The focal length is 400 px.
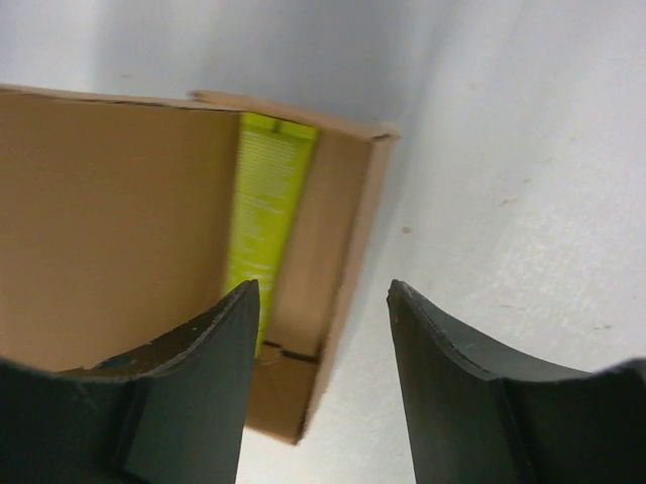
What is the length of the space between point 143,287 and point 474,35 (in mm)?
215

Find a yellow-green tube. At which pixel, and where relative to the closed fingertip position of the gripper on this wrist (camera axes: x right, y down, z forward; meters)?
[267,202], offset (-0.033, -0.041, 0.079)

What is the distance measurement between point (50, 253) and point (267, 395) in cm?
15.1

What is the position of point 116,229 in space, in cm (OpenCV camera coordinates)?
(-8.8, -0.6, 16.3)

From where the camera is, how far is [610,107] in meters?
0.200

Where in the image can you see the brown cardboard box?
(111, 222)

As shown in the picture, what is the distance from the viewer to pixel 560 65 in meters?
0.202

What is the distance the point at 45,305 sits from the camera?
14.4cm

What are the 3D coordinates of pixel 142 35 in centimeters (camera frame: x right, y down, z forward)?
(-12.4, -14.1, 26.3)

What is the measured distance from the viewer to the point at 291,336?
0.861ft

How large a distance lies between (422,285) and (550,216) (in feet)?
0.268

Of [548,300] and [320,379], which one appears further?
[320,379]

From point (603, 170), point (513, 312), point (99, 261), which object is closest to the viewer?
point (99, 261)

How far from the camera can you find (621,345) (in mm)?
221

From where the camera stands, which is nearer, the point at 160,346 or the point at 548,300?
the point at 160,346

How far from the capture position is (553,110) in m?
0.207

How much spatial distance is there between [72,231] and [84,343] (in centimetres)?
5.1

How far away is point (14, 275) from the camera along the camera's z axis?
132 mm

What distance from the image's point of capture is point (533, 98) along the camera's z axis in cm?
20.9
